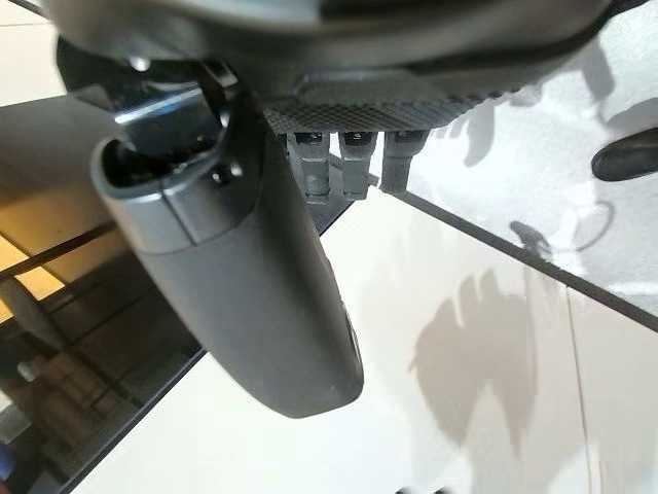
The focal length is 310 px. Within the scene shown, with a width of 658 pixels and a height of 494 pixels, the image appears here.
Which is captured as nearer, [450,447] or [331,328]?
[331,328]

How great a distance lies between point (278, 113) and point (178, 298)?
46 mm

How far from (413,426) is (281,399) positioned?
0.336m

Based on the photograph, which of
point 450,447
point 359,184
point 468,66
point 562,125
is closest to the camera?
point 468,66

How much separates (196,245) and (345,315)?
0.190 feet

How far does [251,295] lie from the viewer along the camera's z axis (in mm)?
66

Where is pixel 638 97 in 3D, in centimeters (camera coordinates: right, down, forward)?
(48.9, -25.2, 48.1)

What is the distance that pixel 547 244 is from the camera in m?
0.638

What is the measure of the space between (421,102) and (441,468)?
0.395 m

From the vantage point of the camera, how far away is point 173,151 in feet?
0.171

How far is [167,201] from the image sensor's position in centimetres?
5.0

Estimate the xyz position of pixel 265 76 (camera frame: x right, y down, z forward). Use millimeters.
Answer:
(-10, -29, 51)

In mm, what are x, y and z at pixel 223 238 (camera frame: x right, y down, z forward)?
(-19, -3, 56)

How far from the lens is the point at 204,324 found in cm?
7.0

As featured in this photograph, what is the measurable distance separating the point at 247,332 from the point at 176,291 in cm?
1.8

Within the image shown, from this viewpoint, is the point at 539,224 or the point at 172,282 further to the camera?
the point at 539,224

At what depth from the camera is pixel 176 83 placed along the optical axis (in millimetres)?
47

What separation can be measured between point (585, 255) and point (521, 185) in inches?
7.18

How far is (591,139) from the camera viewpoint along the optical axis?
0.541 meters

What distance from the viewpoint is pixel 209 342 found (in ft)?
0.244

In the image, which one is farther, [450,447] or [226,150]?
[450,447]

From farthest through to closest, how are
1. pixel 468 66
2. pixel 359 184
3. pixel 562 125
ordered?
pixel 562 125
pixel 359 184
pixel 468 66

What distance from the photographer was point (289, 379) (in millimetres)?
88
